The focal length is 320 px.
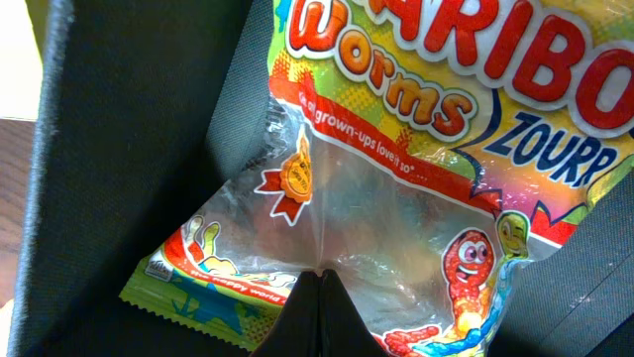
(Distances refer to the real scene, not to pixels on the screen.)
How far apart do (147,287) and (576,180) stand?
140mm

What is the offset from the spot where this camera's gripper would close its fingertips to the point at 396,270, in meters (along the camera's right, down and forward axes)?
(0.028, -0.004, 0.012)

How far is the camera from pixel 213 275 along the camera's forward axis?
0.351 feet

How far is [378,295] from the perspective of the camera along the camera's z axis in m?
0.106

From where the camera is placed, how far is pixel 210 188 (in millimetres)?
135

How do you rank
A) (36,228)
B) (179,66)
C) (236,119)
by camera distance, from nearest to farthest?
(36,228)
(179,66)
(236,119)

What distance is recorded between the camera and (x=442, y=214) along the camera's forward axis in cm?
10.2

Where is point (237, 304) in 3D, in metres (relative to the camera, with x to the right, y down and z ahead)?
(-0.027, 0.045, 0.113)

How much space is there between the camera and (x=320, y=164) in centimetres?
9.7

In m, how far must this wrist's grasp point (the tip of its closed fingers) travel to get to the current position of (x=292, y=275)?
0.012

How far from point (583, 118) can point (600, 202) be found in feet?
0.160

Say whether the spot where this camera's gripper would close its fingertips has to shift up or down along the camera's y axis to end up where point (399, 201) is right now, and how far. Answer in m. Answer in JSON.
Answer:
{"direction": "up", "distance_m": 0.027}

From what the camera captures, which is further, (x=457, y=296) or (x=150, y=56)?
(x=457, y=296)

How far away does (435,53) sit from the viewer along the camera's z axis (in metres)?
0.085

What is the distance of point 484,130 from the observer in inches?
3.53

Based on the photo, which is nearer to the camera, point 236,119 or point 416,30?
point 416,30

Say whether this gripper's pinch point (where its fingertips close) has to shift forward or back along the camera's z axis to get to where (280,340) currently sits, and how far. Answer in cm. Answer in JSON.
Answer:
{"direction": "back", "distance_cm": 3.5}

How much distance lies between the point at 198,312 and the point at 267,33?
0.099 metres

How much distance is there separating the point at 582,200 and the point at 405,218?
0.173 ft

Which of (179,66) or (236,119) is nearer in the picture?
(179,66)

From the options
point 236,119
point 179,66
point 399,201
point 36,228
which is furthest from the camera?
point 236,119

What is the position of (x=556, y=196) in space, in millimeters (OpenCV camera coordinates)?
(72, 6, 95)

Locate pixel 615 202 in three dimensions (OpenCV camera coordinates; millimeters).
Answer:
(109, 9, 115)

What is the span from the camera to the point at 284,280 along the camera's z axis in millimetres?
105

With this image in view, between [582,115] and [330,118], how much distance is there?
69 millimetres

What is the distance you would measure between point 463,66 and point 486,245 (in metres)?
0.056

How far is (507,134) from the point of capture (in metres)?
0.089
